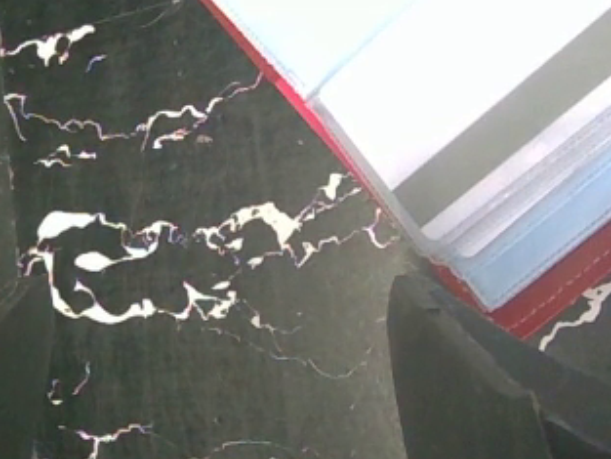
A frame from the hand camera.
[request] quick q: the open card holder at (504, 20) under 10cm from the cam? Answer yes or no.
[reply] no
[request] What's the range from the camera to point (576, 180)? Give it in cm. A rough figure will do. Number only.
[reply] 22
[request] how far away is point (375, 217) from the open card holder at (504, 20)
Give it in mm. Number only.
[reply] 65
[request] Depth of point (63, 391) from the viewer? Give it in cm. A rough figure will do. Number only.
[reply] 30
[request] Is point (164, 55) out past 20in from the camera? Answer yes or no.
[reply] no
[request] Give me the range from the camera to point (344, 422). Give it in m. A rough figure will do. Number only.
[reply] 0.25
